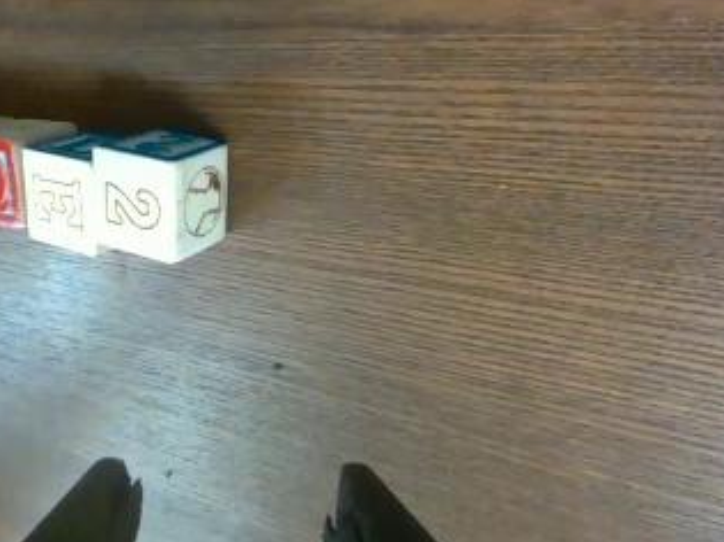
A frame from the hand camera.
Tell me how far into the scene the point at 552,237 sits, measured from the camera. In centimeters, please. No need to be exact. 19 cm.
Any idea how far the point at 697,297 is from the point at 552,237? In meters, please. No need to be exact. Roughly 0.03 m in a straight line.
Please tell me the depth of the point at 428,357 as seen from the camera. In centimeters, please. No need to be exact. Approximately 22 cm.
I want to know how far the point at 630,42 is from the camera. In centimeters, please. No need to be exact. It's about 17 cm away.
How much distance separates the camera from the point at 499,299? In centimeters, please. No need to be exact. Somewhere near 20 cm.
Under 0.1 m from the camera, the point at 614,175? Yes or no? No
